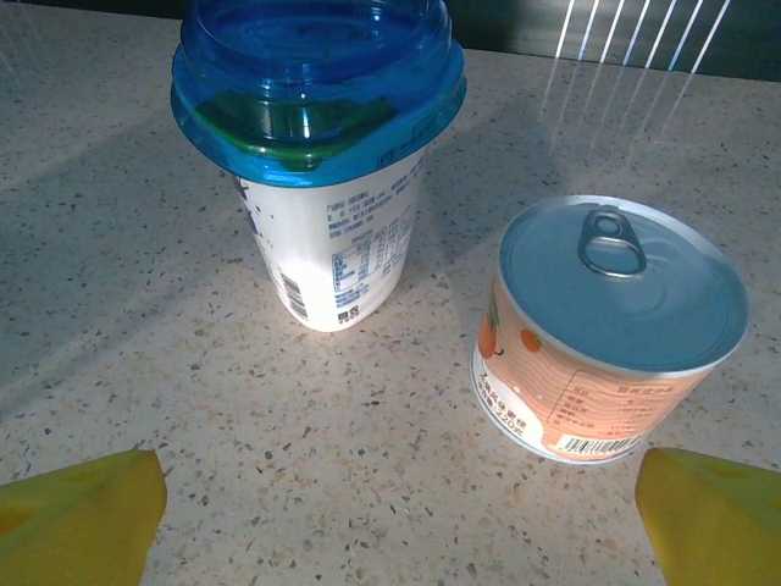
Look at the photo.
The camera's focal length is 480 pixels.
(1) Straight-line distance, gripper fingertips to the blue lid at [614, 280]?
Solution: 0.096m
